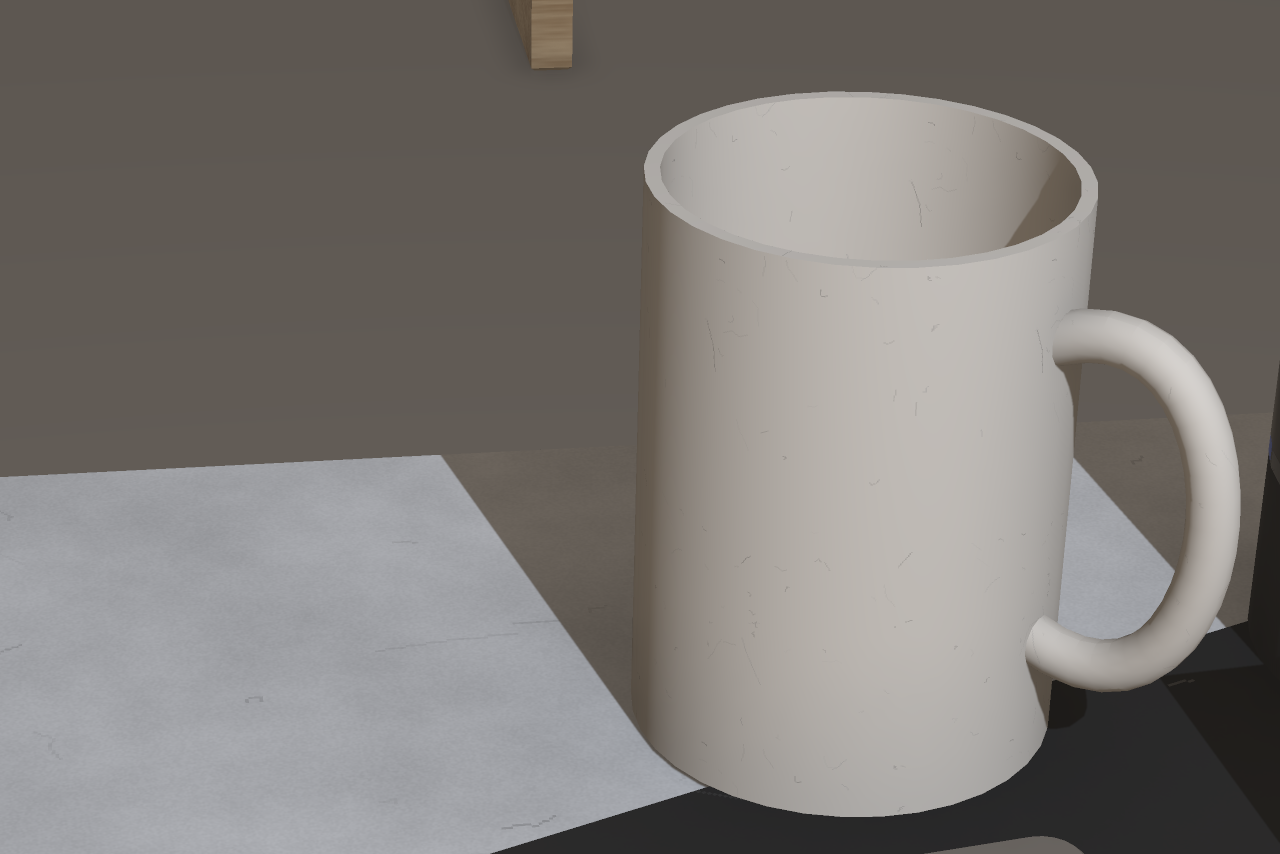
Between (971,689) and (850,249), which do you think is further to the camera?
(850,249)

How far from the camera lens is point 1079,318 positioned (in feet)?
1.880

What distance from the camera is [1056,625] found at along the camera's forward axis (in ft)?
1.987

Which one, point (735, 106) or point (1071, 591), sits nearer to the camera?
point (735, 106)

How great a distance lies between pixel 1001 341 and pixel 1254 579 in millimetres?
127

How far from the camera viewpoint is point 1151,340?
0.566 metres

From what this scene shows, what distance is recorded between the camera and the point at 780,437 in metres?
0.570

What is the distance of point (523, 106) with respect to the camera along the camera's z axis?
125.49 inches

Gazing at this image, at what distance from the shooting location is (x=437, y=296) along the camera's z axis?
2.784 metres

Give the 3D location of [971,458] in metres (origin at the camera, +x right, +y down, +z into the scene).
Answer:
(0.060, 0.006, 0.573)

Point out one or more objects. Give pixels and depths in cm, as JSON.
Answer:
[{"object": "mug", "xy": [881, 451], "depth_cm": 56.8}]

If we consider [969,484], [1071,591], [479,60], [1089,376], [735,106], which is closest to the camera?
[969,484]

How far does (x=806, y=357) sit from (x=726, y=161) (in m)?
0.070

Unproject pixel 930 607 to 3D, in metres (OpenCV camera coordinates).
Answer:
(0.053, 0.033, 0.584)

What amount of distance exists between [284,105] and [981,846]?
8.739 feet

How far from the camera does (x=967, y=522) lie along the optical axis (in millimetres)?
579

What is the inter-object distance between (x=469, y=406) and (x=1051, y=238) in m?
2.044

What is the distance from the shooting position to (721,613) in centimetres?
59.3
